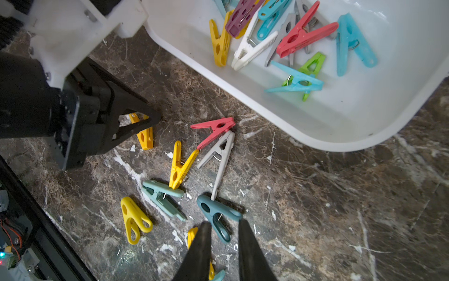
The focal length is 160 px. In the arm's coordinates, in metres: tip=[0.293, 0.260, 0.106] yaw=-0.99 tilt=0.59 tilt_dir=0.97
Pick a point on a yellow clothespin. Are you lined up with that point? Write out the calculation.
Yellow clothespin: pixel (134, 217)
Going straight down, the gripper lands at: (224, 229)
Offset right in the image ≈ -0.142 m
Offset up in the image ≈ -0.036 m (measured parallel to the ground, though from here the point appears above the landing spot)
Image right, in the arm's axes = (cos(yaw), sin(yaw)) = (cos(-0.99), sin(-0.99)) = (0.549, -0.836)
Image up, in the arm's axes = (-sin(yaw), cos(yaw)) = (0.836, 0.549)
Move = offset right × image right + offset up × image up = -0.142 × (0.549, -0.836) + (-0.036) × (0.836, 0.549) = (-0.108, 0.099) m
Target = tip + move = (0.293, 0.260) + (-0.108, 0.099) = (0.185, 0.359) m
Length of the move = √((-0.108)² + 0.099²) = 0.147 m
Lined up (within 0.02 m)? 0.147 ≥ 0.02, so no
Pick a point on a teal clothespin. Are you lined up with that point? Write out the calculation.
Teal clothespin: pixel (155, 189)
Going straight down, the gripper lands at: (224, 229)
Offset right in the image ≈ -0.113 m
Offset up in the image ≈ -0.001 m
Image right, in the arm's axes = (cos(yaw), sin(yaw)) = (cos(-0.99), sin(-0.99)) = (0.549, -0.836)
Image up, in the arm's axes = (-sin(yaw), cos(yaw)) = (0.836, 0.549)
Move = offset right × image right + offset up × image up = -0.113 × (0.549, -0.836) + (-0.001) × (0.836, 0.549) = (-0.063, 0.094) m
Target = tip + move = (0.293, 0.260) + (-0.063, 0.094) = (0.230, 0.354) m
Length of the move = √((-0.063)² + 0.094²) = 0.113 m
Lined up (within 0.02 m)? 0.113 ≥ 0.02, so no
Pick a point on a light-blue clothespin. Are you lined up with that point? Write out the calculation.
Light-blue clothespin: pixel (351, 40)
Going straight down, the gripper lands at: (224, 229)
Offset right in the image ≈ 0.108 m
Offset up in the image ≈ 0.147 m
Image right, in the arm's axes = (cos(yaw), sin(yaw)) = (cos(-0.99), sin(-0.99)) = (0.549, -0.836)
Image up, in the arm's axes = (-sin(yaw), cos(yaw)) = (0.836, 0.549)
Move = offset right × image right + offset up × image up = 0.108 × (0.549, -0.836) + 0.147 × (0.836, 0.549) = (0.182, -0.010) m
Target = tip + move = (0.293, 0.260) + (0.182, -0.010) = (0.475, 0.250) m
Length of the move = √(0.182² + (-0.010)²) = 0.182 m
Lined up (within 0.02 m)? 0.182 ≥ 0.02, so no
